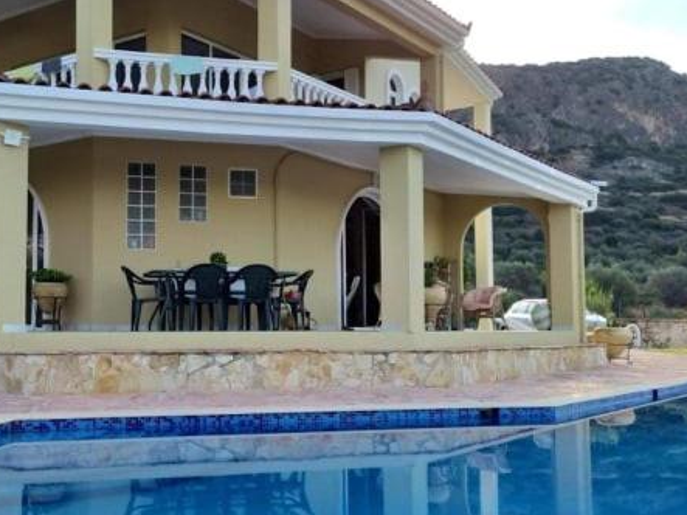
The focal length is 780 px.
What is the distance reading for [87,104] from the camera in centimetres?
939

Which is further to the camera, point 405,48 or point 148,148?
point 405,48

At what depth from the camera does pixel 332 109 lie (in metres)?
10.2

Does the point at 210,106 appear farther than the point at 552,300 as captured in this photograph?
No

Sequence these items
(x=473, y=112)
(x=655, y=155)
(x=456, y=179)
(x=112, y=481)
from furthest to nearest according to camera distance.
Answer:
1. (x=655, y=155)
2. (x=473, y=112)
3. (x=456, y=179)
4. (x=112, y=481)

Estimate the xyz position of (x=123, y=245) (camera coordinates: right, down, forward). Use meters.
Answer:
(-3.24, -0.17, 11.18)

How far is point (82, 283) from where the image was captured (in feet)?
35.9

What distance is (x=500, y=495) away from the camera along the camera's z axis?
18.9 ft

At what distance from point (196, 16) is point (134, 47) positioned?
44.5 inches

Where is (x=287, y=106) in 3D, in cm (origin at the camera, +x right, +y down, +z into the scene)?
(-73, -196, 1012)

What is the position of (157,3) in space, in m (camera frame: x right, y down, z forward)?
(-2.95, -4.02, 12.19)

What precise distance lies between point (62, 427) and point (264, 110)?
480cm

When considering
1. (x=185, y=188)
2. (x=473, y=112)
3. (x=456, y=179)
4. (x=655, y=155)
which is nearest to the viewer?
(x=185, y=188)

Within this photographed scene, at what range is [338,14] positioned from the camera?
548 inches

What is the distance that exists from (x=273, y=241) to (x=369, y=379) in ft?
10.6

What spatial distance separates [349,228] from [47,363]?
6773 millimetres

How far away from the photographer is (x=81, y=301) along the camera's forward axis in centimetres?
1092

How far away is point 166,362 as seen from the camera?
30.0 ft

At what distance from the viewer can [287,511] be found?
518 cm

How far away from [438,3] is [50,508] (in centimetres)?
1243

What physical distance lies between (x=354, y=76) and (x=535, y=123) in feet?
147

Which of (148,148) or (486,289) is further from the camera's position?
(486,289)

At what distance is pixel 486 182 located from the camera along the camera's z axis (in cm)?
1406
